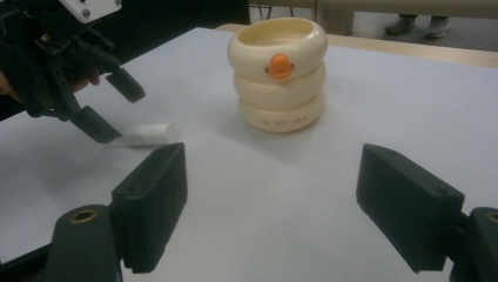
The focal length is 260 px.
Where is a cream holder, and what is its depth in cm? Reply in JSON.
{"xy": [277, 49], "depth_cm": 22.9}
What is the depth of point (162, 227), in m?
0.074
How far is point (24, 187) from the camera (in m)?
0.290
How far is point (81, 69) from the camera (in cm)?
26.9
